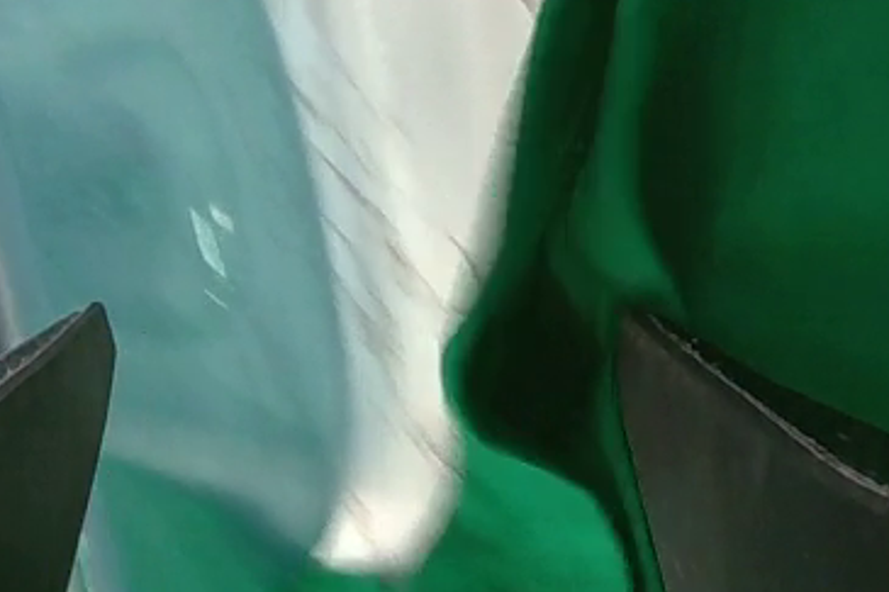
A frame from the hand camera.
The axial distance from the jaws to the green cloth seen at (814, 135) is 0.006m.
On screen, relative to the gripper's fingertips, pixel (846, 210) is higher.
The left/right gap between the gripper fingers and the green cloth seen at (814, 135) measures 0.060m right.
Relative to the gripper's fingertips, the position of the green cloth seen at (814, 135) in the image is higher.
